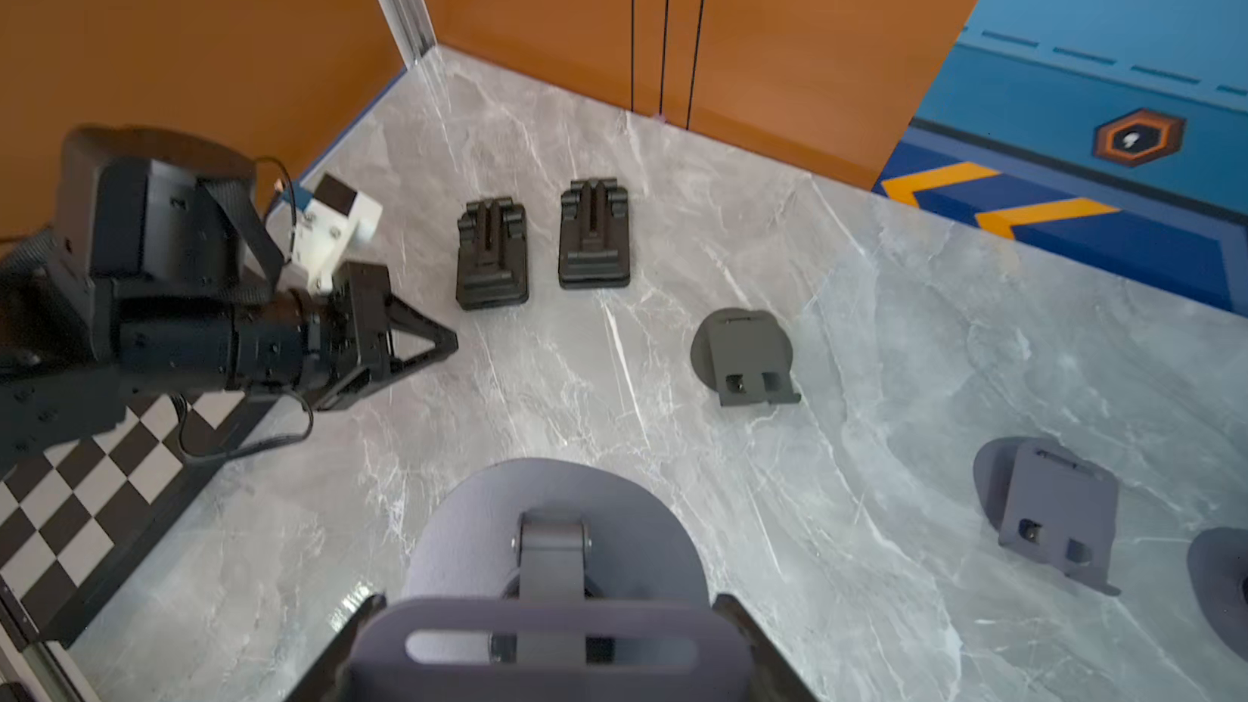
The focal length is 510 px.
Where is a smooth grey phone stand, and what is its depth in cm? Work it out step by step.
Pixel: (1049, 498)
Endpoints: (1031, 559), (1079, 458)
Size in pixels = √((1079 - 1031)² + (559 - 458)²) = 112 px
Real size ≈ 8.0 cm
Distance from the camera = focal length · real size / size in pixels = 510 · 8.0 / 112 = 36.4 cm
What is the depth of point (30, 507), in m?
0.44
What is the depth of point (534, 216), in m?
0.55
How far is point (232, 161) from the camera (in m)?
0.25
